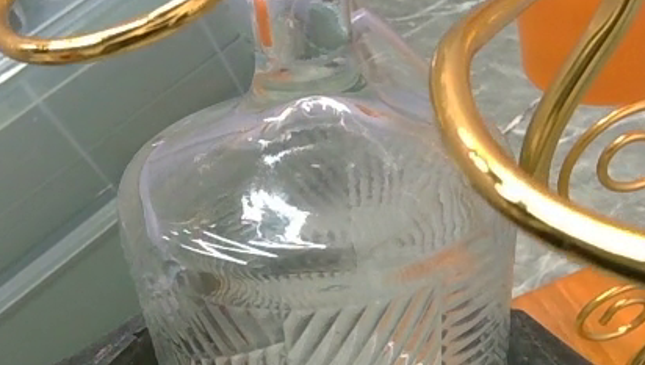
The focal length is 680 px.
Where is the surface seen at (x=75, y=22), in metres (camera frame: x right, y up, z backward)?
(-0.147, 0.095, -0.425)

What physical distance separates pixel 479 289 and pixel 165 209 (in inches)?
1.99

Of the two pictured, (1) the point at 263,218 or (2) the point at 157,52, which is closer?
(1) the point at 263,218

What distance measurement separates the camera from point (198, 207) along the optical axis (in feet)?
0.337

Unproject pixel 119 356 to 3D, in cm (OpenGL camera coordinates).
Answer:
(-3.3, -2.8, -11.1)

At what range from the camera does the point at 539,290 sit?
407mm

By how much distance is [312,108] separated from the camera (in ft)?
0.335

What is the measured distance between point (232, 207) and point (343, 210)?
17 millimetres

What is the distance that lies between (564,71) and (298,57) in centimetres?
9.9

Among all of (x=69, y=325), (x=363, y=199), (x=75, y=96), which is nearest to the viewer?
(x=363, y=199)

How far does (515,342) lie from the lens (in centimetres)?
12.3

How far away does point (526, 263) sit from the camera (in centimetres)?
44.6

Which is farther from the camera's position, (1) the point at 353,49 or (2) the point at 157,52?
(2) the point at 157,52

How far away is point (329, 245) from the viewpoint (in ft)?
0.314

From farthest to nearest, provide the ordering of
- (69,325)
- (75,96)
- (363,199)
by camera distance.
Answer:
1. (69,325)
2. (75,96)
3. (363,199)

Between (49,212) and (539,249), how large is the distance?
32.1 centimetres

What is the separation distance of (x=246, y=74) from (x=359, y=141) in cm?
39.5

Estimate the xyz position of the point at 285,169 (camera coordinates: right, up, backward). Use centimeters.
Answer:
(-0.5, 0.2, -10.1)

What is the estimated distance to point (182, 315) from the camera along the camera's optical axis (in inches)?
4.20

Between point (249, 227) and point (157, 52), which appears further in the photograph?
point (157, 52)

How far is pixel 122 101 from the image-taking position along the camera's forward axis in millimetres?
442

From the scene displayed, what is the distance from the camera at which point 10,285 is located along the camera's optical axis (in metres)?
0.438

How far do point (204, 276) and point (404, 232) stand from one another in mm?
30
